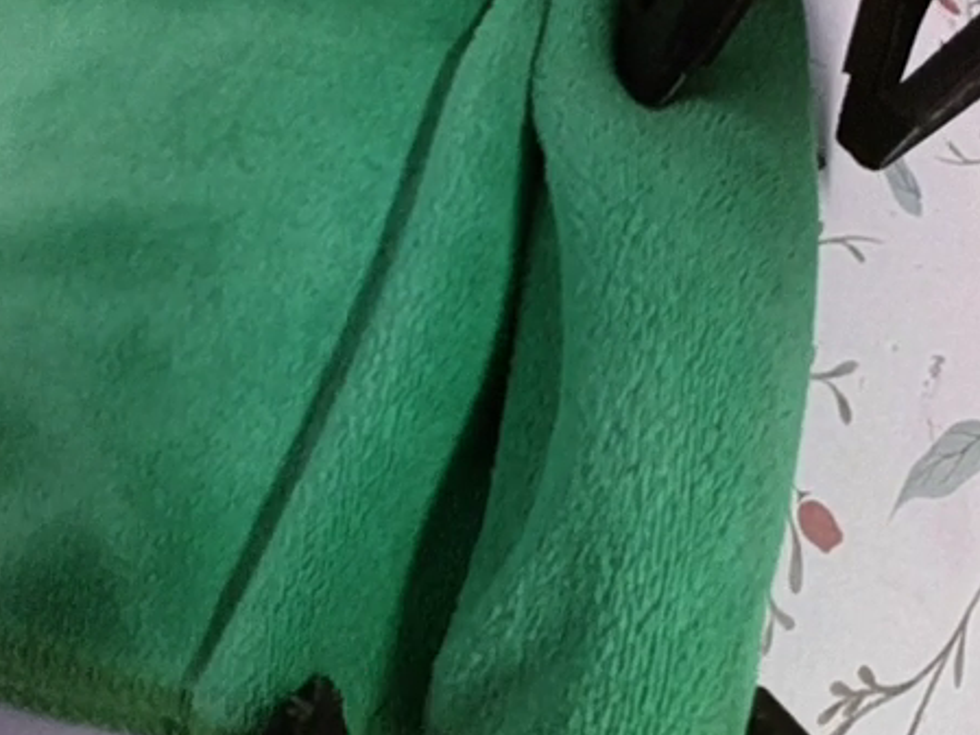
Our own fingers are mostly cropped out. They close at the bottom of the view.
| EE-frame delta to the green towel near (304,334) | left 3.7cm, up 4.0cm, forward 4.2cm |
